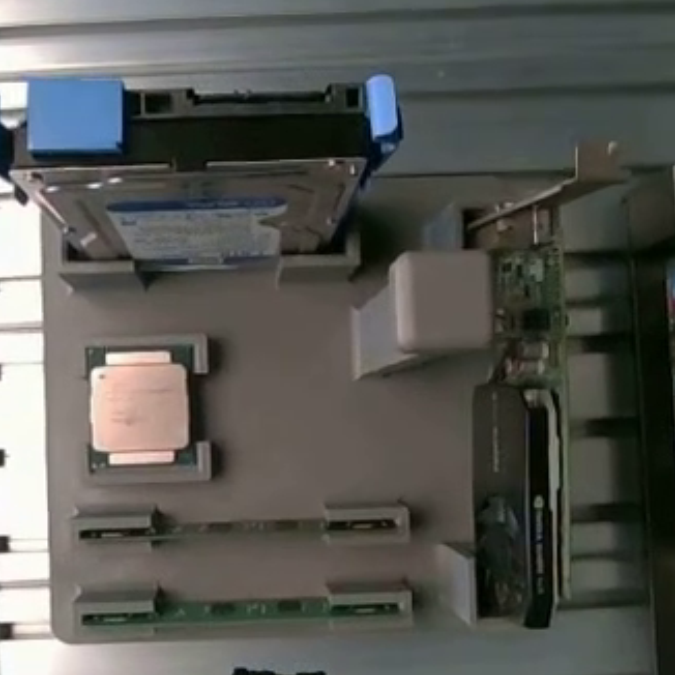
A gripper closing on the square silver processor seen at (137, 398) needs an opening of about 4.3 centimeters.
